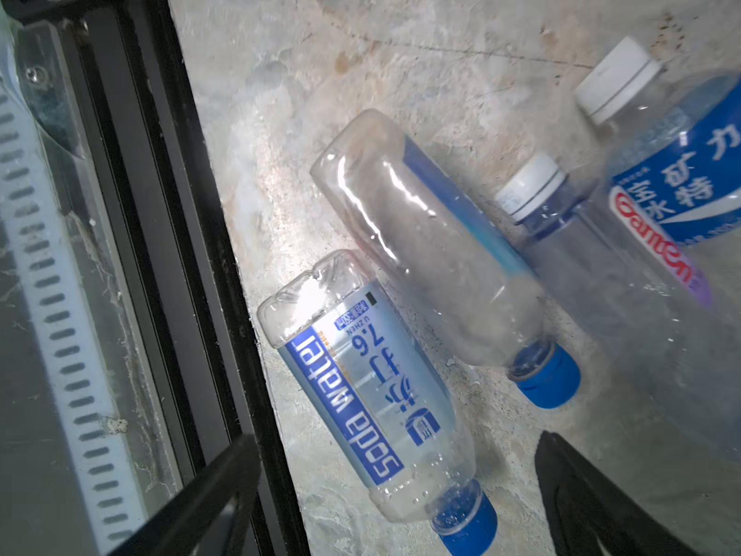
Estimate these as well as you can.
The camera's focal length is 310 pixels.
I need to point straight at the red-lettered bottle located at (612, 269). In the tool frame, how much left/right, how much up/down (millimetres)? 102 millimetres to the right / 24 millimetres up
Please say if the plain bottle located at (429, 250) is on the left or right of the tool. Right
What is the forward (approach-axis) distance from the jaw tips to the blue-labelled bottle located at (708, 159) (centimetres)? 7.1 centimetres
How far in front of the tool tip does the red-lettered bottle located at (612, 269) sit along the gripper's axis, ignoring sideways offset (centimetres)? 6.8 centimetres
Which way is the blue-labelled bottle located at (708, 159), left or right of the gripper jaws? Right
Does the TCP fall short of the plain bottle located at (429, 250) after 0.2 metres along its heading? No
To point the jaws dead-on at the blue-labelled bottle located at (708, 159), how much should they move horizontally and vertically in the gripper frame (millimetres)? 130 millimetres to the right / 69 millimetres up
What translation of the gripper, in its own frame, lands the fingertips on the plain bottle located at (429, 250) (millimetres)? 17 millimetres to the right / 32 millimetres up / 68 millimetres forward
